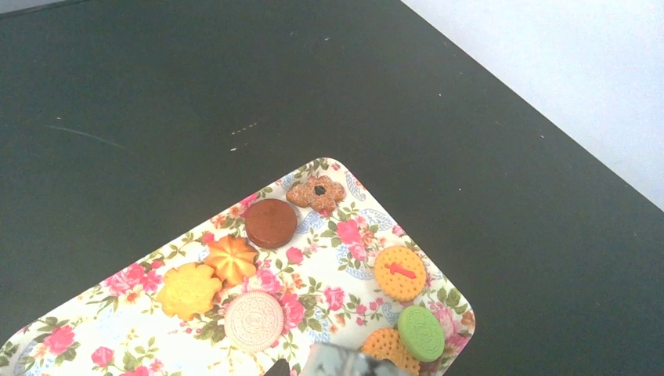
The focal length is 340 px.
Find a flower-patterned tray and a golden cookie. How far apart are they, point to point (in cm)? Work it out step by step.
Flower-patterned tray: pixel (106, 334), depth ≈ 23.8 cm
Golden cookie: pixel (192, 286), depth ≈ 25.5 cm
Offset across the image ≈ 6.3 cm
Depth offset = 25.5 − 23.8 = 1.7 cm
Total distance = √(offset across the image² + depth offset²) = √(6.3² + 1.7²) = 6.5 cm
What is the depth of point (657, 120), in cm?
42.2
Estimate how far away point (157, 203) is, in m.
0.30
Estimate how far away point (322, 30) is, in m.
0.48
